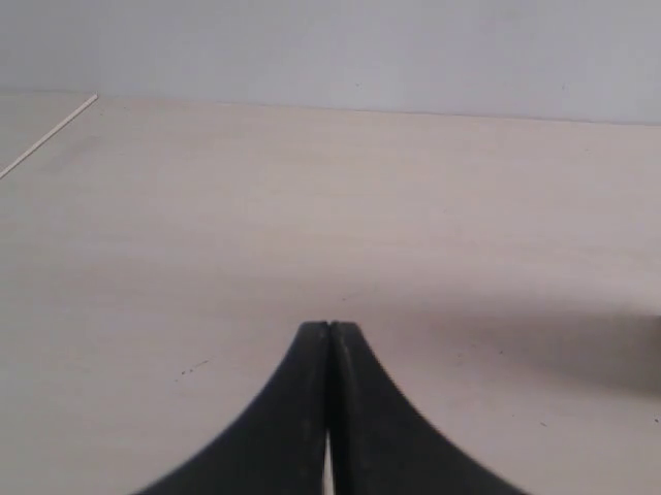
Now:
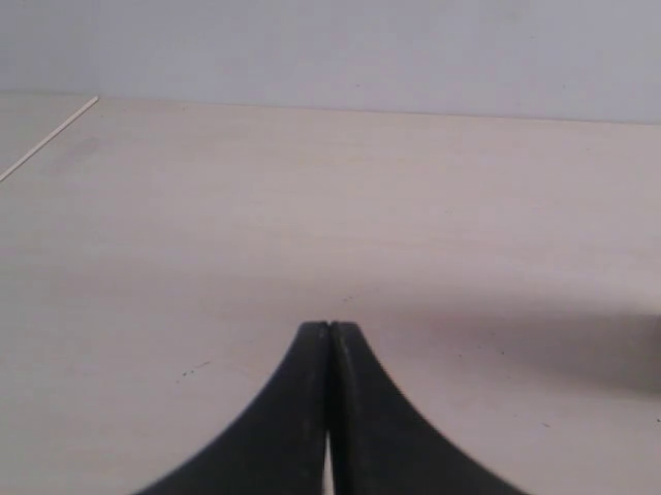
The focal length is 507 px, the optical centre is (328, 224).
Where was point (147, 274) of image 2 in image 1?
[145, 273]
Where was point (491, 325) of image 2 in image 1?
[489, 325]
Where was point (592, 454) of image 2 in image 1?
[590, 454]
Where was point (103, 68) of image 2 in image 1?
[103, 66]
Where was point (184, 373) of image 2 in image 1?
[182, 372]
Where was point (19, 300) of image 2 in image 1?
[16, 298]
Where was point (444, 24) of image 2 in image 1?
[444, 23]
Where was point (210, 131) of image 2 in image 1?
[209, 130]
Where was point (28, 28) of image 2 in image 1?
[27, 26]
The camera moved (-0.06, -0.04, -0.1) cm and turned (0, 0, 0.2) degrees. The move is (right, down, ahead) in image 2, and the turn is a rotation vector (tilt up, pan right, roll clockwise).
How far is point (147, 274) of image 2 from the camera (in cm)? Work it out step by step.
In image 1: (145, 273)
Lens distortion: small
Corrected for the turn = (145, 273) rotated by (0, 0, -0.2) degrees = (145, 274)
Shift in x = 145 − 147 = -2 px, too small to triangulate
Depth by eye ≈ 40.8 cm
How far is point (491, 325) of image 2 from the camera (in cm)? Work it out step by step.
In image 1: (489, 325)
Lens distortion: small
Corrected for the turn = (489, 325) rotated by (0, 0, -0.2) degrees = (489, 324)
Shift in x = 489 − 491 = -2 px, too small to triangulate
Depth by eye ≈ 36.4 cm
